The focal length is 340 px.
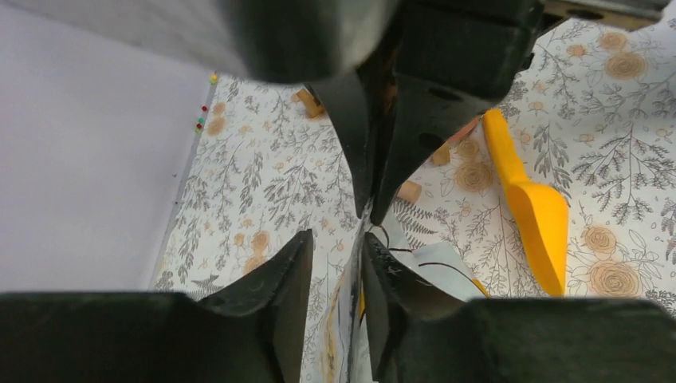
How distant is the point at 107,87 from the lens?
50.2 centimetres

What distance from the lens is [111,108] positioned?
50.6 centimetres

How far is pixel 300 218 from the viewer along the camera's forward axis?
48.6 cm

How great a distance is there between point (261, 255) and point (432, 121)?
0.43 metres

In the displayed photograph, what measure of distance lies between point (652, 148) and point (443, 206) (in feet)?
0.73

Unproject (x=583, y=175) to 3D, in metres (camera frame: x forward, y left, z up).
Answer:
(0.375, -0.270, 0.021)

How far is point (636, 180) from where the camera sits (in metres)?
0.35

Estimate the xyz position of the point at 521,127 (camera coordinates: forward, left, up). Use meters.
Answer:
(0.421, -0.225, 0.084)

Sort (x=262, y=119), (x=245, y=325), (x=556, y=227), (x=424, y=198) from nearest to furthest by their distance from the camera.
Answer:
(x=245, y=325) < (x=556, y=227) < (x=424, y=198) < (x=262, y=119)

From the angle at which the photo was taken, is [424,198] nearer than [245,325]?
No

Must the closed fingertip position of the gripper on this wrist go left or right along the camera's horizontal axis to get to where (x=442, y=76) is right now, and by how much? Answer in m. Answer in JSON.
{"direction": "right", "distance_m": 0.021}

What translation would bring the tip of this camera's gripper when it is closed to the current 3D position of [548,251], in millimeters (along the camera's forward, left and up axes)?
(154, -189, -32)

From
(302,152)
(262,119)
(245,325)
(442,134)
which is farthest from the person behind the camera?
(262,119)

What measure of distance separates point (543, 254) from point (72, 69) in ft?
2.00

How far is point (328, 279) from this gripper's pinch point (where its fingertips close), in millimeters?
299

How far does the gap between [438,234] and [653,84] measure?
29.7 centimetres

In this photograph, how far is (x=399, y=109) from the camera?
3.47 inches

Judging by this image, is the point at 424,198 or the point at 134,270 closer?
the point at 424,198

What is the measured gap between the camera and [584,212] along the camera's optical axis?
14.21 inches

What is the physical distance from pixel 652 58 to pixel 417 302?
1.671ft

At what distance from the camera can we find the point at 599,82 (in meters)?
0.41

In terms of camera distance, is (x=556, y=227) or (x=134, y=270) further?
(x=134, y=270)

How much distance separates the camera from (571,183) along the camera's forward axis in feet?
1.24

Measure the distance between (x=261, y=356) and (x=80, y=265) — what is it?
0.53m

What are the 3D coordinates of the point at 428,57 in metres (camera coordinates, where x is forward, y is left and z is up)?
(0.063, -0.016, 0.025)

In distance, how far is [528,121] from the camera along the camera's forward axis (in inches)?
16.58

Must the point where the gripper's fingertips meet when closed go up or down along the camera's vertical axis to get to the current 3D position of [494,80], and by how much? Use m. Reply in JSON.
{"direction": "up", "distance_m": 0.039}
